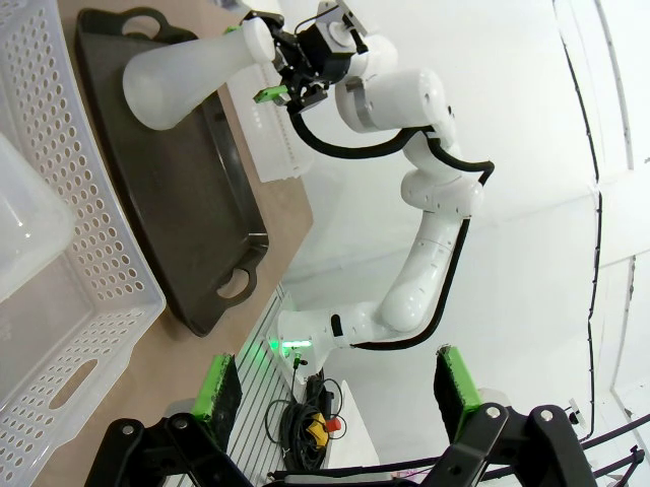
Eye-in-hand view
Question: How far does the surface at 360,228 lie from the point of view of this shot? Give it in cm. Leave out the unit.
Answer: 173.5

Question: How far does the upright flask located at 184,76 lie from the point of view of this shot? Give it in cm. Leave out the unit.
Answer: 35.0

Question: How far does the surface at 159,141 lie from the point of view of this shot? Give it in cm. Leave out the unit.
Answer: 41.6

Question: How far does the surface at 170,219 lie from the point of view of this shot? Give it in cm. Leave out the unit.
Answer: 41.0

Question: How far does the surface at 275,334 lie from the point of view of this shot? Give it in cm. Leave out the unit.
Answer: 96.5

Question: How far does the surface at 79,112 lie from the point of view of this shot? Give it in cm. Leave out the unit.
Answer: 20.7

